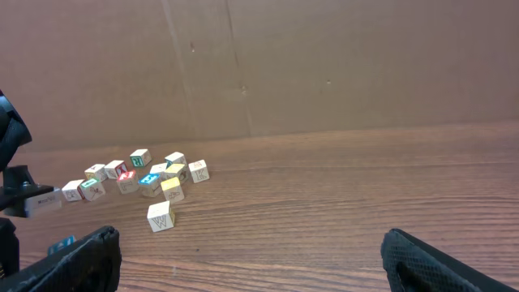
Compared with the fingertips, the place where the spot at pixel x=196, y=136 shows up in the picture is higher.
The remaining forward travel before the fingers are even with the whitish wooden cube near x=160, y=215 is 230 mm.
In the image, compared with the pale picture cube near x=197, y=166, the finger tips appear lower.
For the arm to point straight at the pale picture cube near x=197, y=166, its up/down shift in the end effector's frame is 171 mm down.
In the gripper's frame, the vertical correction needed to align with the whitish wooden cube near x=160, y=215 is 179 mm down.
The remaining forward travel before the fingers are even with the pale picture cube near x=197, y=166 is 360 mm.
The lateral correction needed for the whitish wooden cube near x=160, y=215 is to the left.
